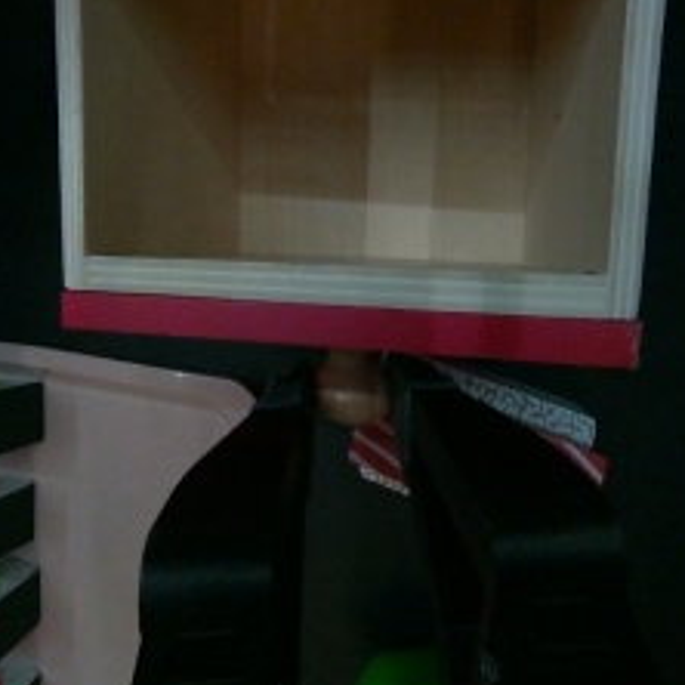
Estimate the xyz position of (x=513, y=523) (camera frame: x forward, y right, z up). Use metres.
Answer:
(0.074, 0.026, -0.020)

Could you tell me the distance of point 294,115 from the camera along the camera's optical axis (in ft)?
0.57

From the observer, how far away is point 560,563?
7.2 centimetres

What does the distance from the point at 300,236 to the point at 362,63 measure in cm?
5.0

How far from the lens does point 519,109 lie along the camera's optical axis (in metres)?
0.16

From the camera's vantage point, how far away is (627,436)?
0.587 feet

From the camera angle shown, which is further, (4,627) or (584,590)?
(4,627)

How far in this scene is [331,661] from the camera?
8.05 inches

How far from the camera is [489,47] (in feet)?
0.52

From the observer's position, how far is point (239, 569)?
7.1cm

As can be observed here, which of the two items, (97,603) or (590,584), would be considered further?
(97,603)

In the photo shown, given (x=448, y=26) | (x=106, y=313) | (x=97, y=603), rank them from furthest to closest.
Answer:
(x=97, y=603) > (x=448, y=26) > (x=106, y=313)

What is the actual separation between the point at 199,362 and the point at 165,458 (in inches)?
1.37

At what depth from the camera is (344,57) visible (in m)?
0.17

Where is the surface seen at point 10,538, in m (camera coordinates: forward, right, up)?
(0.205, -0.143, -0.064)

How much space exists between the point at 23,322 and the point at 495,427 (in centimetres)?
20.1

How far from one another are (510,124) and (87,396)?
0.614 ft

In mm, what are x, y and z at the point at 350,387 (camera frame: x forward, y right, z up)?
(131, 2, -9)

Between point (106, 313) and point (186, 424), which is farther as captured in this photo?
point (186, 424)

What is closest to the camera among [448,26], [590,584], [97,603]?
[590,584]

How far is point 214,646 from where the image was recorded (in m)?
0.07
